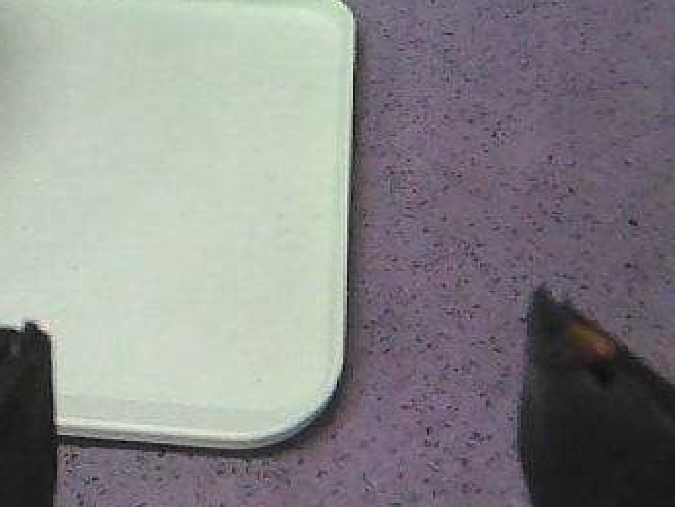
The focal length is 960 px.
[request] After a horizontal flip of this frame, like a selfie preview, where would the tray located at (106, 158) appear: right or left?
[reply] right
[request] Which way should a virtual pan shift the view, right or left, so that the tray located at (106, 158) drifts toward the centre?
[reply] left
